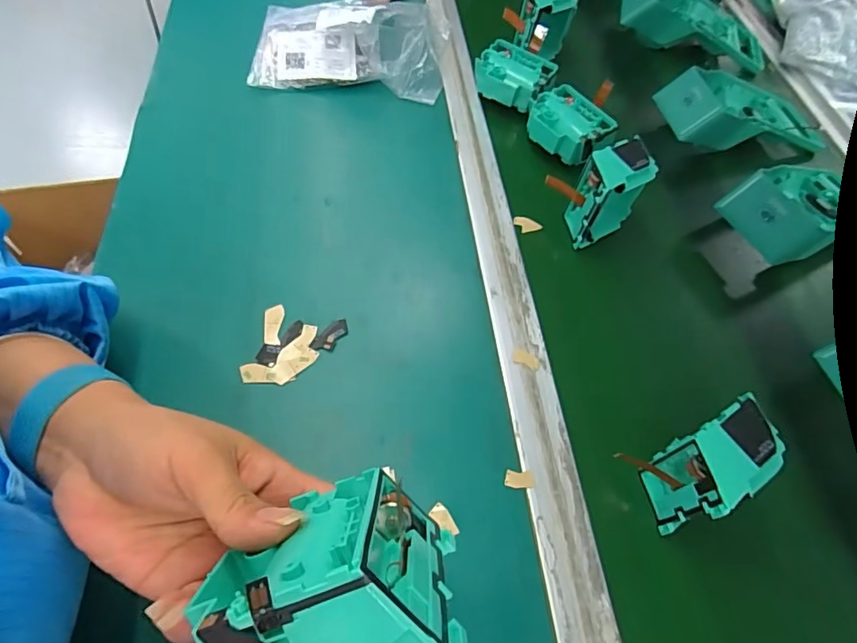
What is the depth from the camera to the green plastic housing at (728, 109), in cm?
55.4
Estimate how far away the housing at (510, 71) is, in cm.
53.7
